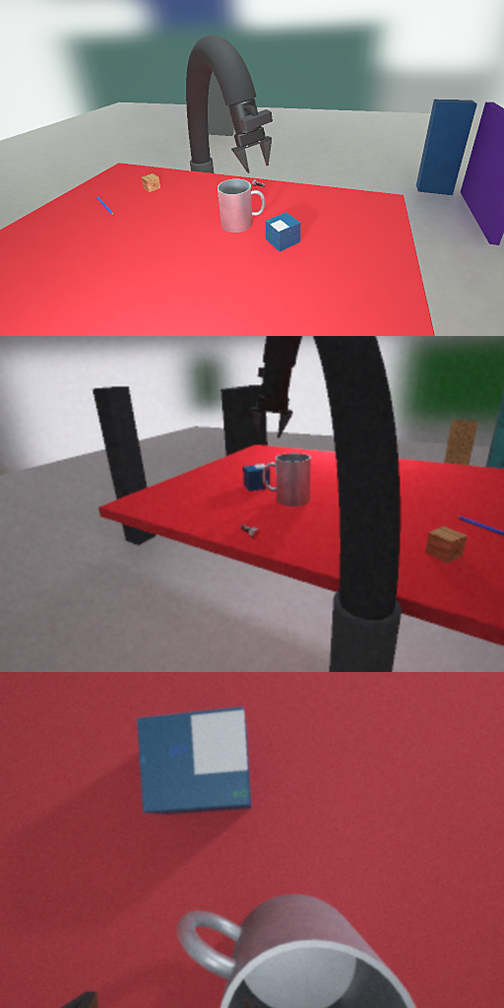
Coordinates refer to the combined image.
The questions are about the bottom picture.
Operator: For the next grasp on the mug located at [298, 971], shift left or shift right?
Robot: right
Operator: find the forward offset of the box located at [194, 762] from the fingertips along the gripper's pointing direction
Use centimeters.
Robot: roughly 11.8 cm
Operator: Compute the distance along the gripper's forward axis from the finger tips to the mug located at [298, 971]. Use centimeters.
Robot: roughly 14.0 cm
